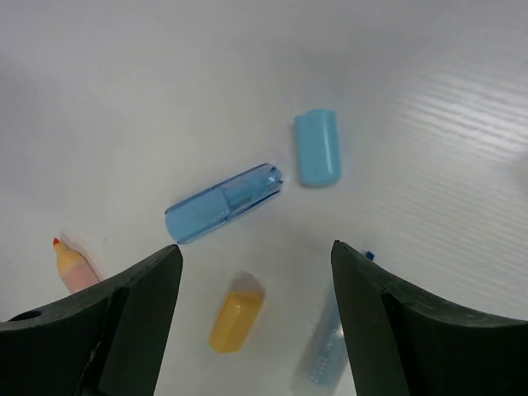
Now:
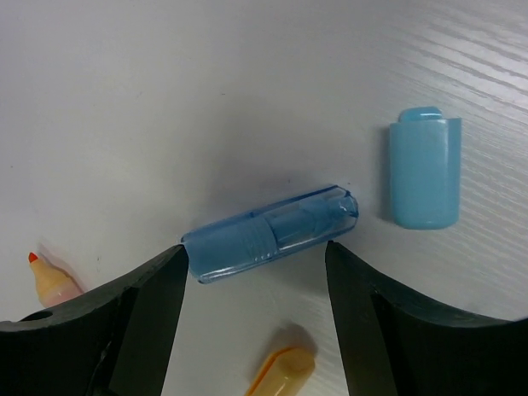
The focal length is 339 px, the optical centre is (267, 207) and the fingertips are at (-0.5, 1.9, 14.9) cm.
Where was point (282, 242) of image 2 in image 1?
[233, 206]
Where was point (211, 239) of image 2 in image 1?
[185, 209]
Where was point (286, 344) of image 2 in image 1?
[241, 291]
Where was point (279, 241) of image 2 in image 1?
[230, 206]
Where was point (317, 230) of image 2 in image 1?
[255, 195]
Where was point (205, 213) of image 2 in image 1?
[181, 192]
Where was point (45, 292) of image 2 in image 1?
[64, 266]
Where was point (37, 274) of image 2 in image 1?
[59, 253]
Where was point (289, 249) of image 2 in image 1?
[238, 212]
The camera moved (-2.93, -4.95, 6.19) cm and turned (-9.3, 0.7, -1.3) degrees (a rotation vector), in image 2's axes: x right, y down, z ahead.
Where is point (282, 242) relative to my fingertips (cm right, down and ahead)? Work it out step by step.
Match in image 1: (233, 206)
Lens distortion: small
Corrected for the turn = (233, 206) rotated by (9.3, -0.7, 1.3) degrees = (229, 150)
Parallax in y = 150 - 242 = -92 px
Pixels from centre = 150 - 207 = -57 px
Depth = (focal length * move down - pixels from centre * move ahead) / parallax = (339 * (-4.95) - (-57) * 6.19) / (-92) = (-1678.05 - (-352.83)) / (-92) = -1325.22 / (-92) = 14.4 cm
Right of the camera = (x - centre x) * depth / focal length = (282 - 267) * 14.4 / 339 = 0.6 cm
Down from the camera = (y - centre y) * depth / focal length = (242 - 207) * 14.4 / 339 = 1.5 cm
Offset = (right, down, depth) - fingertips = (0.6, 1.5, 14.4) - (-0.5, 1.9, 14.9) = (1.1, -0.4, -0.5) cm
Between the fingers? yes
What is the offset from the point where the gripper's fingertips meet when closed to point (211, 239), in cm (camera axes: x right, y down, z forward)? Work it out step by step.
Match in image 1: (185, 209)
Lens distortion: small
Corrected for the turn = (185, 209) rotated by (9.3, -0.7, 1.3) degrees = (180, 152)
Parallax in y = 152 - 239 = -87 px
Pixels from centre = 152 - 207 = -55 px
Depth = (focal length * move down - pixels from centre * move ahead) / parallax = (339 * (-4.95) - (-55) * 6.19) / (-87) = (-1678.05 - (-340.45)) / (-87) = -1337.6 / (-87) = 15.4 cm
Right of the camera = (x - centre x) * depth / focal length = (211 - 267) * 15.4 / 339 = -2.5 cm
Down from the camera = (y - centre y) * depth / focal length = (239 - 207) * 15.4 / 339 = 1.5 cm
Offset = (right, down, depth) - fingertips = (-2.5, 1.5, 15.4) - (-0.5, 1.9, 14.9) = (-2.0, -0.4, 0.5) cm
Between the fingers? maybe
